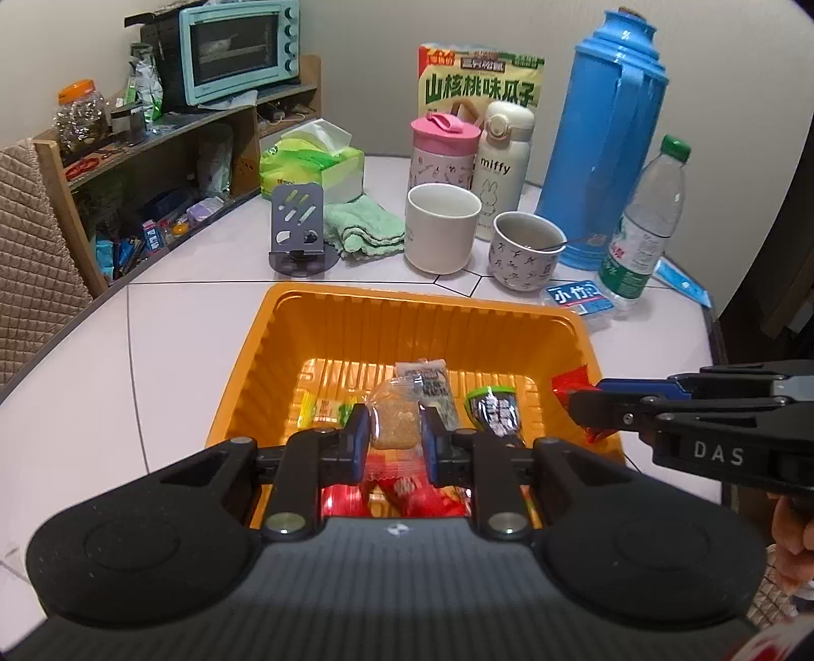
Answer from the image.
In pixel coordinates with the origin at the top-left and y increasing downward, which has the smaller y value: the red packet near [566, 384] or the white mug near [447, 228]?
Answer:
The white mug
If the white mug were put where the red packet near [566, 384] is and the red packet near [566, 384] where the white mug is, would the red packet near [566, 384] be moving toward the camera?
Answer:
No
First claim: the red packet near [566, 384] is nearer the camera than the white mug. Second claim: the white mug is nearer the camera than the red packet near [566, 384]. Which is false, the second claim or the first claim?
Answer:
The second claim
